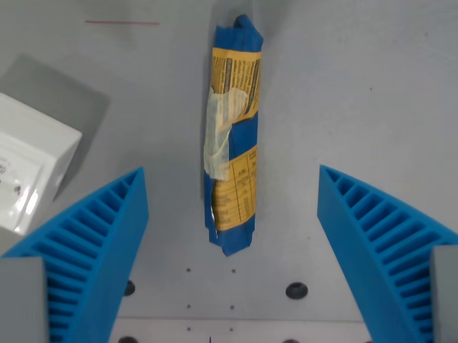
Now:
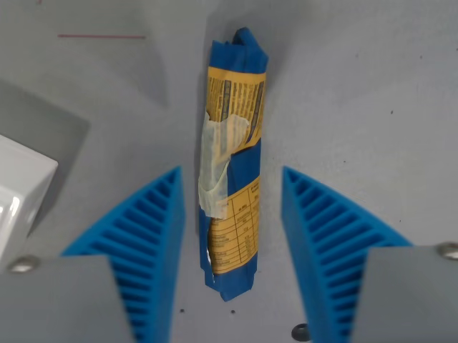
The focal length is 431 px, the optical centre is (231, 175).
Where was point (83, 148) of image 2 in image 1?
[103, 121]
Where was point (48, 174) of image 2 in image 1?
[73, 143]
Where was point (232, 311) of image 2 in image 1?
[233, 270]
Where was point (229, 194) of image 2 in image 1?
[230, 159]
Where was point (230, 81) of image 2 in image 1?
[231, 59]
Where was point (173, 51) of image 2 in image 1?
[182, 35]
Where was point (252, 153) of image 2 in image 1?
[250, 124]
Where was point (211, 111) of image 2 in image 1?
[215, 85]
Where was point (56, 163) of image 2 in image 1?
[80, 134]
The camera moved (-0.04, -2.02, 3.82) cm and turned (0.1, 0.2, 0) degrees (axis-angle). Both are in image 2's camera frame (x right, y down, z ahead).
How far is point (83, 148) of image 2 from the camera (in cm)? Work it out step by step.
Match in image 1: (103, 121)
Lens distortion: small
With the camera's turn undone = (103, 121) rotated by (-0.1, -0.2, 0) degrees = (101, 122)
Disparity in y = 122 - 148 = -26 px
Pixels from centre = 122 - 175 = -53 px
Depth = (focal length × move down - pixels from centre × move ahead) / disparity = (431 × (-2.02) - (-53) × 3.82) / (-26) = (-870.62 - (-202.46)) / (-26) = -668.16 / (-26) = 25.7 cm
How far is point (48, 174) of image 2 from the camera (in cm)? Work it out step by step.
Match in image 1: (73, 143)
Lens distortion: small
With the camera's turn undone = (73, 143) rotated by (-0.1, -0.2, 0) degrees = (71, 144)
Disparity in y = 144 - 174 = -30 px
Pixels from centre = 144 - 175 = -31 px
Depth = (focal length × move down - pixels from centre × move ahead) / disparity = (431 × (-2.02) - (-31) × 3.82) / (-30) = (-870.62 - (-118.42)) / (-30) = -752.2 / (-30) = 25.1 cm
